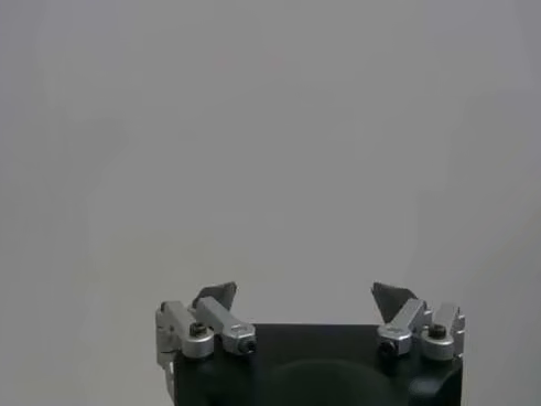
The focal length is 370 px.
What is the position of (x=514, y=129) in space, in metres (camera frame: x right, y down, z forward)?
(0.273, -0.082, 0.395)

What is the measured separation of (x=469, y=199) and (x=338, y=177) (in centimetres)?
15.1

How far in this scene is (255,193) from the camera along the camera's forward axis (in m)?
0.442

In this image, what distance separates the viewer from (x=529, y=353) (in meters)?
0.402

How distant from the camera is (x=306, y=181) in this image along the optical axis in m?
0.438

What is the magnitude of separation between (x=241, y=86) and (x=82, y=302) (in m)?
0.326

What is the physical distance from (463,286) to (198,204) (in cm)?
32.2

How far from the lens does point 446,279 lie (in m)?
0.409

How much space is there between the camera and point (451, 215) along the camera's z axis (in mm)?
408

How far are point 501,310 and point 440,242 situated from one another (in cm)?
10.3

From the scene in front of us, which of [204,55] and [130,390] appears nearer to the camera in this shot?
[204,55]

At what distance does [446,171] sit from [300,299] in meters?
0.231

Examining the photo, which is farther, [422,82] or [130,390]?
[130,390]

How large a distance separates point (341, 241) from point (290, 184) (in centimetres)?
9.2

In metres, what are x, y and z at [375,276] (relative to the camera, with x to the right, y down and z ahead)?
(0.126, 0.088, 0.430)

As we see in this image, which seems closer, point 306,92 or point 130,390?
point 306,92

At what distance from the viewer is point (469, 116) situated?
0.404 m

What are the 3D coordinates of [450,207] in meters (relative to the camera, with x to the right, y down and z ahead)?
(0.207, 0.006, 0.409)

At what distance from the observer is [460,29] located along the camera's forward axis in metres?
0.403

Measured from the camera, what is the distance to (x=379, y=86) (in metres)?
0.416

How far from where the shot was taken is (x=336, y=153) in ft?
1.417
